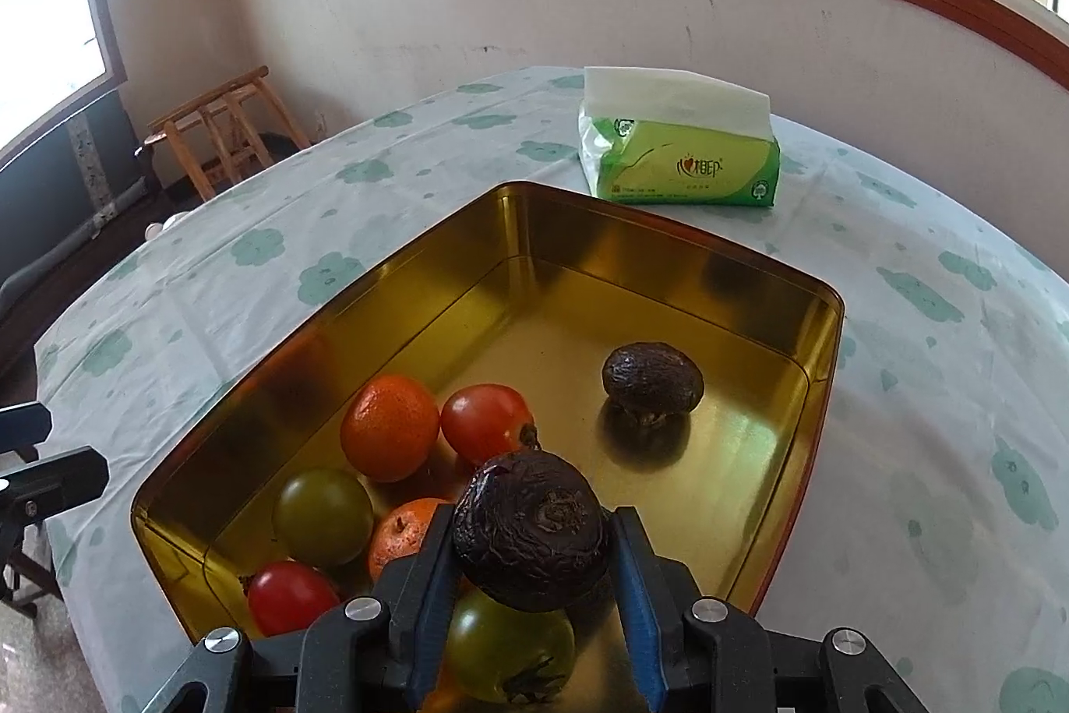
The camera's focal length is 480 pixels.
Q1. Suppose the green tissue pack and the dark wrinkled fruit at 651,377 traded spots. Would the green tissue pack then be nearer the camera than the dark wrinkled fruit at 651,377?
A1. Yes.

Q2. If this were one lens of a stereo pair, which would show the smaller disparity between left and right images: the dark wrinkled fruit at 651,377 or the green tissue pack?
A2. The green tissue pack.

